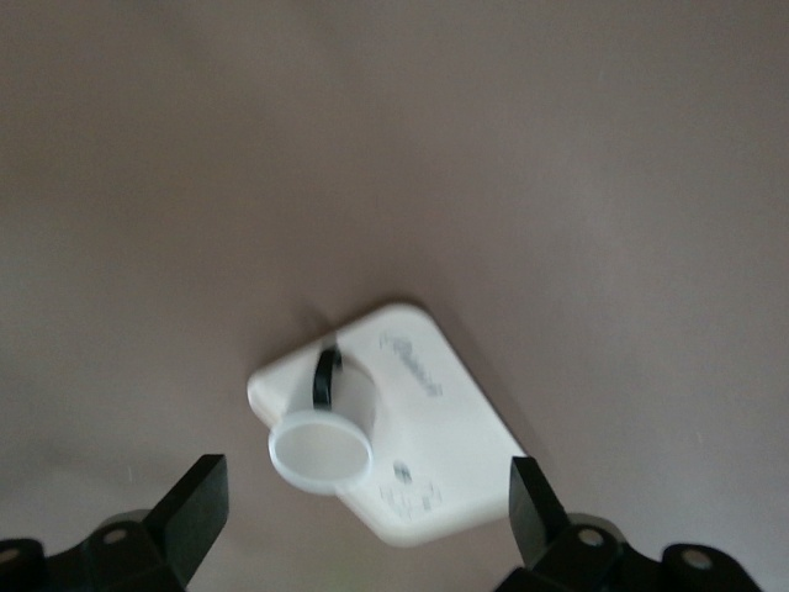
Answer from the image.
breadth of the cup at x=318, y=444: 8 centimetres
object length the cup at x=318, y=444: 12 centimetres
